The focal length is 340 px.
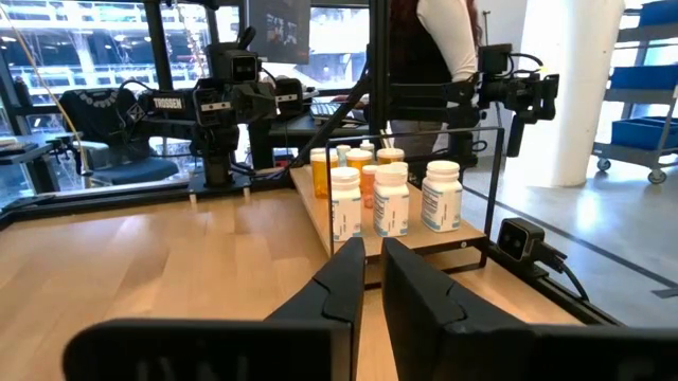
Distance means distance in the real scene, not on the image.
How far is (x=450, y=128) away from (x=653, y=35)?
382.4cm

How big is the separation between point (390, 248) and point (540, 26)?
3646mm

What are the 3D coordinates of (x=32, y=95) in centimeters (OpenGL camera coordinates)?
(-263.3, 83.4, -288.5)

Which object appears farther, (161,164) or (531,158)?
(531,158)

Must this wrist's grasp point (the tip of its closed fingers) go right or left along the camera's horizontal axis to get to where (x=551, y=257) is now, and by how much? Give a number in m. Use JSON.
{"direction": "right", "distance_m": 0.238}

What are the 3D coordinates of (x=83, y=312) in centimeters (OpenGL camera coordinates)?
(-28.9, -13.3, -37.9)

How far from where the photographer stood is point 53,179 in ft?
6.03

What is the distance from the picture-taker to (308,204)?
54.2 centimetres

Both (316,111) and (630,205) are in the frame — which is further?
(630,205)

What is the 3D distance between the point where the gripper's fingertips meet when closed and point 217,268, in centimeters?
39.9

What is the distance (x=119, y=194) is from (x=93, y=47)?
298.8 centimetres

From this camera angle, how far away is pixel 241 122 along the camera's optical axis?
57.1 centimetres

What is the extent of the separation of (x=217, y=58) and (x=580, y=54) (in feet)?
10.82

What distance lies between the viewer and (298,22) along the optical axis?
1.29 meters

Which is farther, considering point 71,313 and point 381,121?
point 381,121

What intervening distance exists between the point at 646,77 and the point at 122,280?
454.8 cm

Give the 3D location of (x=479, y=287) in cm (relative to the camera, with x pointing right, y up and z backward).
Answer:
(16.2, -11.0, -40.3)

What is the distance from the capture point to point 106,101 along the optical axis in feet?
8.65

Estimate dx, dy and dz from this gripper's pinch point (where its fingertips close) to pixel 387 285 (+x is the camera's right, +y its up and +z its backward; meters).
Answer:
(0.002, -0.005, 0.019)

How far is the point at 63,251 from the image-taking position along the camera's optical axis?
20.11 inches

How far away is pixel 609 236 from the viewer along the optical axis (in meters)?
2.33

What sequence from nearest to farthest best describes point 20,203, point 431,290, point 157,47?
1. point 431,290
2. point 20,203
3. point 157,47

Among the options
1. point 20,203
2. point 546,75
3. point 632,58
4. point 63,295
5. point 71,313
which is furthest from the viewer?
point 632,58

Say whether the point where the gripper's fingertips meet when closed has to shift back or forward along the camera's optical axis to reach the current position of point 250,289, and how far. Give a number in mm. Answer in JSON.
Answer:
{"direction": "forward", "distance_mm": 303}

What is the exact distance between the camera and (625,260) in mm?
2044

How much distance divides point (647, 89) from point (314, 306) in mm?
4577

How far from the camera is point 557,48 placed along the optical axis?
2.91 metres
